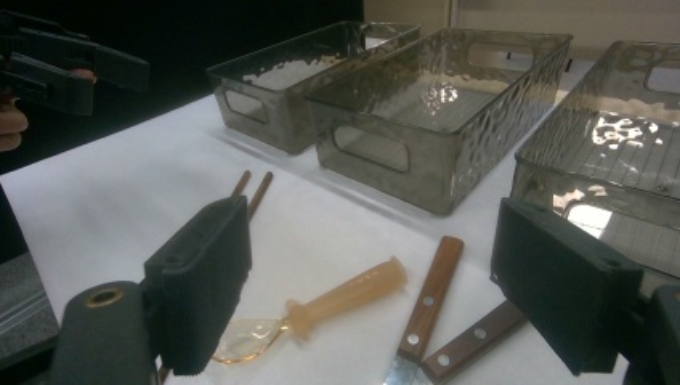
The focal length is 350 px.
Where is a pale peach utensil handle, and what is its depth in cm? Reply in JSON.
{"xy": [380, 279], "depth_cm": 22.7}
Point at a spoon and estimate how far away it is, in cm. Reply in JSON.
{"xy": [250, 334], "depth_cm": 22.0}
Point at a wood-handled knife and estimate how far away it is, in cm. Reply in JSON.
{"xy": [416, 336], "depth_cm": 19.4}
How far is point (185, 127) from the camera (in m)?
0.488
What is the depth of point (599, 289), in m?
0.063
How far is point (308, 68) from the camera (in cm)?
54.8
